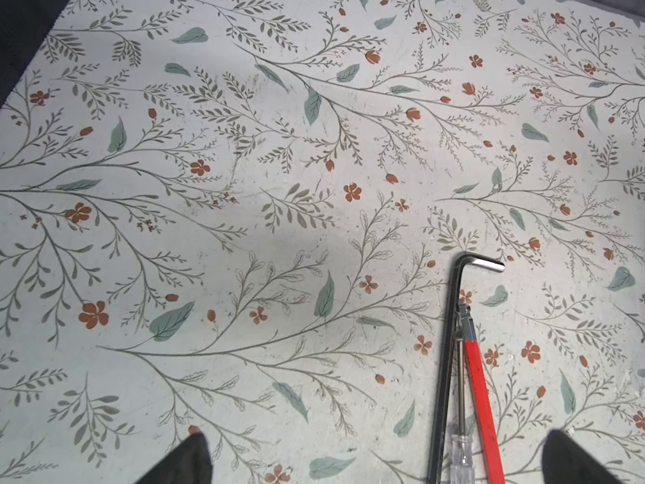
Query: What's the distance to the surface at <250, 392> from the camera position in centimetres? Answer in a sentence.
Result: The surface at <250, 392> has a depth from the camera of 24.4 cm.
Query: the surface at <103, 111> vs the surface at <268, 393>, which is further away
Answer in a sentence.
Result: Of the pair the surface at <103, 111> and the surface at <268, 393>, the one farther out is the surface at <103, 111>.
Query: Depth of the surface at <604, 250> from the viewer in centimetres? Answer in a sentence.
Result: The depth of the surface at <604, 250> is 28.6 cm.
